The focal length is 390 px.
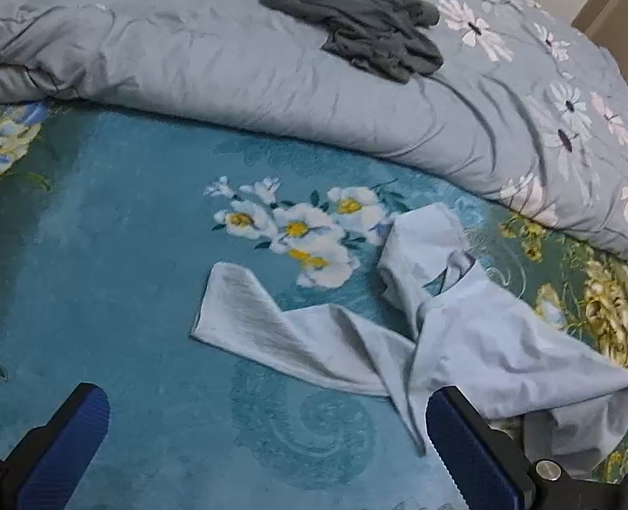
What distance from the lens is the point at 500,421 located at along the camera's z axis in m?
0.392

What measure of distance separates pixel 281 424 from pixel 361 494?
109 millimetres

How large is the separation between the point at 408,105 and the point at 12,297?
1.817 feet

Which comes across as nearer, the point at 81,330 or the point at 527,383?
the point at 81,330

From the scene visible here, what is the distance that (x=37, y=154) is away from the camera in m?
0.395

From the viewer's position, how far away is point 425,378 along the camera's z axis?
389 millimetres

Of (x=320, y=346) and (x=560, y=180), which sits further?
(x=560, y=180)

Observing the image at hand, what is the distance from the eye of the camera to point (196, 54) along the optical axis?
445mm

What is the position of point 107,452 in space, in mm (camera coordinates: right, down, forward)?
(-187, 185, 289)

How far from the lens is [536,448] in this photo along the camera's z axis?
37.8cm

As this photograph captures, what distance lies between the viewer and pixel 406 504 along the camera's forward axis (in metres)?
0.328

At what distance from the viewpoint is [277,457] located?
1.071 ft

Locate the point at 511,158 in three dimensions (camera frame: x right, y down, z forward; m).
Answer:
(0.304, -0.147, 0.523)

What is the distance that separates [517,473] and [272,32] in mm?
616

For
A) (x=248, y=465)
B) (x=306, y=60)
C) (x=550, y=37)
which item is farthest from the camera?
(x=550, y=37)

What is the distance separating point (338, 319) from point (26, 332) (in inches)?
12.98

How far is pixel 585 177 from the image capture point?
550mm
